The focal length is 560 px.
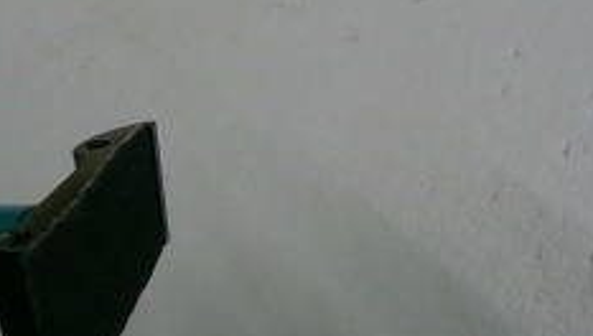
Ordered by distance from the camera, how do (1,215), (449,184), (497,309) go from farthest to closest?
(449,184) → (497,309) → (1,215)

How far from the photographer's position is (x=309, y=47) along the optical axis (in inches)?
7.46

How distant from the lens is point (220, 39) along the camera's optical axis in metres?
0.196

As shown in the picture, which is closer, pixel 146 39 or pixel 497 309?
pixel 497 309

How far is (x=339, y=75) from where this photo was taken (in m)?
0.180

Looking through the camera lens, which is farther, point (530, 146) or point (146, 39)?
point (146, 39)

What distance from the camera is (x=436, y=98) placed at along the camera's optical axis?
0.172 m

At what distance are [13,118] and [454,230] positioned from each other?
141 mm

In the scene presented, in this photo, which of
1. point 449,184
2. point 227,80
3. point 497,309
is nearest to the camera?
point 497,309

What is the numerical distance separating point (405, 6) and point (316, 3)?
33mm

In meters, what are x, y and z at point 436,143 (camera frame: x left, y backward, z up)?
(-0.041, -0.161, 0.007)

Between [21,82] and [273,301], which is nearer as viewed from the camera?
[273,301]

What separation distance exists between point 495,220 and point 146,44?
0.131 m

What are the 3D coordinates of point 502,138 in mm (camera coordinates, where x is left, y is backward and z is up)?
(-61, -160, 9)

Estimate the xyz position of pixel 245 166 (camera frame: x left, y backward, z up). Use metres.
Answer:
(0.014, -0.163, 0.001)

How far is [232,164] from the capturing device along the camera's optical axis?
0.536 ft

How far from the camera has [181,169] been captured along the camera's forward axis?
6.47 inches

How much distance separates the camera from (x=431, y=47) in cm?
18.5

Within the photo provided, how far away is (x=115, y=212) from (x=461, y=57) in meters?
0.134

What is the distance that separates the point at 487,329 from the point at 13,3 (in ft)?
0.675

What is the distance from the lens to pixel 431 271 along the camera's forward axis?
5.47 inches

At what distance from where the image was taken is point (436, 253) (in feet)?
0.464

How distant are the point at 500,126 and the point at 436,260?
50 millimetres
